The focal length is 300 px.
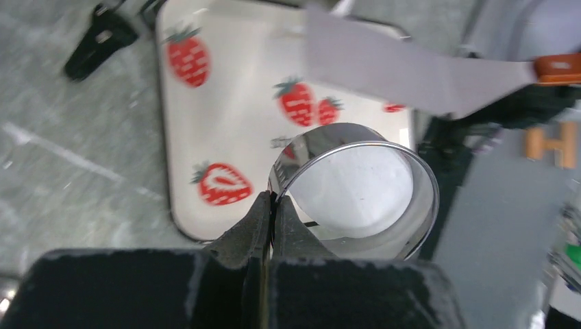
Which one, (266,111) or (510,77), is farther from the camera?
(266,111)

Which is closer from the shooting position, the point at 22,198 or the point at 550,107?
the point at 22,198

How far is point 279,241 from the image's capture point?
0.282 ft

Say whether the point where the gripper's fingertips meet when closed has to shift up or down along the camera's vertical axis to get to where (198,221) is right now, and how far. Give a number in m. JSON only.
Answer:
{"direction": "down", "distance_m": 0.040}

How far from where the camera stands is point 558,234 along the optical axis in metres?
0.702

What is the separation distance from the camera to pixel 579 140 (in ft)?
2.215

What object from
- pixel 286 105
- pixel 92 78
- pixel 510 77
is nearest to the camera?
pixel 510 77

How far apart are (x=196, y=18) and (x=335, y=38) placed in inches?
6.76

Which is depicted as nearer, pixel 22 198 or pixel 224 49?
pixel 22 198

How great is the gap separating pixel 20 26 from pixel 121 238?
7.95 inches

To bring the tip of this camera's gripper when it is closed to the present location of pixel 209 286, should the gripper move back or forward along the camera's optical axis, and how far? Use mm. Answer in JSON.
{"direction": "back", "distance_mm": 111}

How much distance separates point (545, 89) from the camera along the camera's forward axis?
387 mm

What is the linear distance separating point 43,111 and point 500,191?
0.719 meters

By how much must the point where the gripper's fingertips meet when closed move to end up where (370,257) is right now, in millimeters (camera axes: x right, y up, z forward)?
(47, -29, 2)

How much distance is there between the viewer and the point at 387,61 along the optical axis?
0.754 ft

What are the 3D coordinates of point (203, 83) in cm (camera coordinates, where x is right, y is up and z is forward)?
(-9.2, 8.8, 31.5)

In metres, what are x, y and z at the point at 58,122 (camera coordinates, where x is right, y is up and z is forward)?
(-0.206, 0.039, 0.261)

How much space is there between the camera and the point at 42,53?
0.254 meters

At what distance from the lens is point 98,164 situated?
10.85 inches

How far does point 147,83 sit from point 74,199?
0.128 m

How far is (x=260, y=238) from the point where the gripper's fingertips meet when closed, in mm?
61

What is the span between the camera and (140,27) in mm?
283

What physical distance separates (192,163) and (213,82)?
0.090 metres

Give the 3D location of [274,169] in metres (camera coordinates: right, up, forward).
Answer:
(-0.007, -0.002, 0.141)

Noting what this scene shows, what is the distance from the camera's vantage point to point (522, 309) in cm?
63.7

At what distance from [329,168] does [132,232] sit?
9.39 inches

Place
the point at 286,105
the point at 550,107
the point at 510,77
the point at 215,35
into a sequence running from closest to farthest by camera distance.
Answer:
the point at 510,77
the point at 215,35
the point at 286,105
the point at 550,107
